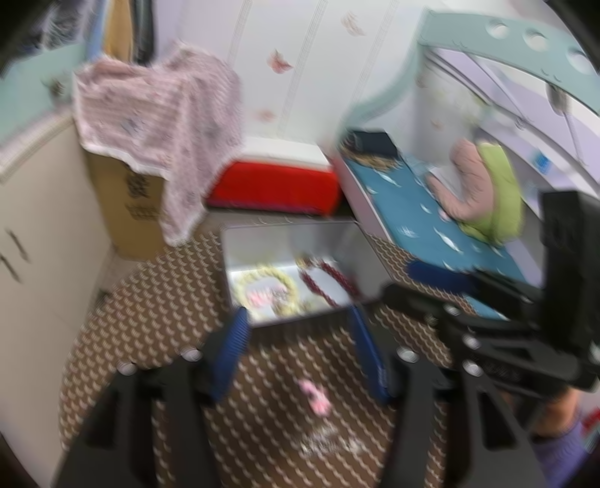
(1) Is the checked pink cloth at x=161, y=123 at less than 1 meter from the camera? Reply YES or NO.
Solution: YES.
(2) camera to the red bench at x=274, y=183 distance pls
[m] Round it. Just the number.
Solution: 1.23
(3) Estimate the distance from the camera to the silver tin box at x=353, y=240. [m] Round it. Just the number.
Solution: 0.25
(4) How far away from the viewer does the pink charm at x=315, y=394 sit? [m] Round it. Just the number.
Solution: 0.17
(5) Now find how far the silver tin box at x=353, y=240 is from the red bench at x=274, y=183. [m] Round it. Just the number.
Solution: 1.07
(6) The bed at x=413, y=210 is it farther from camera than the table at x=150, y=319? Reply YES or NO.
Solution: YES.
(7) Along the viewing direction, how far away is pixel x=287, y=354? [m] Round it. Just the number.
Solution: 0.20
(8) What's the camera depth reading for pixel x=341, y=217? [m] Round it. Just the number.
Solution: 1.59
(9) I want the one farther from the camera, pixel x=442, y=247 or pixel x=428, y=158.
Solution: pixel x=428, y=158
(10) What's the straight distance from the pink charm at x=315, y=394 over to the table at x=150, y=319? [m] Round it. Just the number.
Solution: 0.17
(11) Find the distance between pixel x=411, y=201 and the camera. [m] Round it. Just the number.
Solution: 1.15
